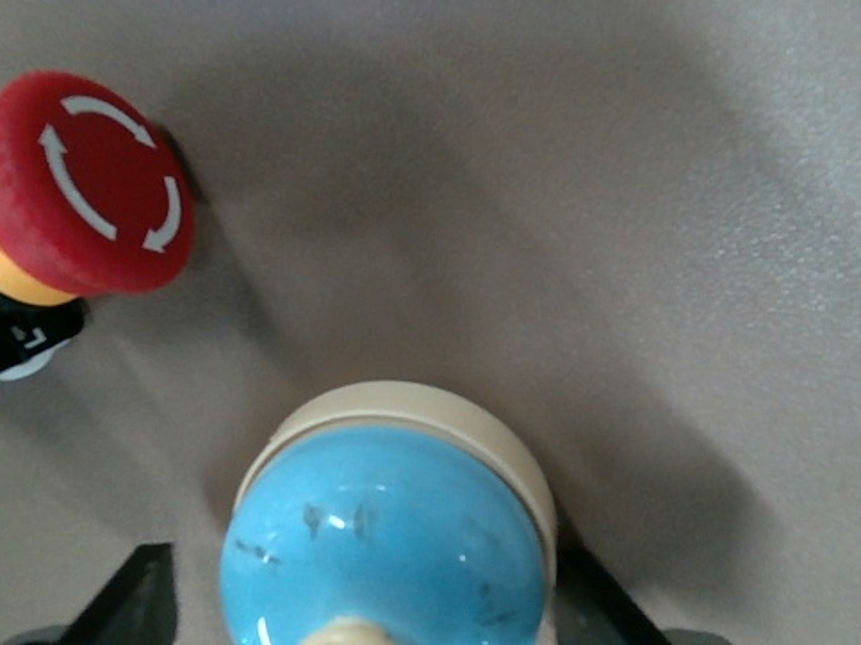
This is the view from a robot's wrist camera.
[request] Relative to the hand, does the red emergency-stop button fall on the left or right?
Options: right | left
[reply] left
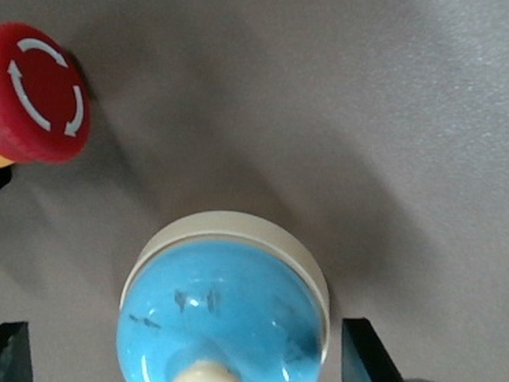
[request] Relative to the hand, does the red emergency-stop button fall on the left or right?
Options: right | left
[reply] left
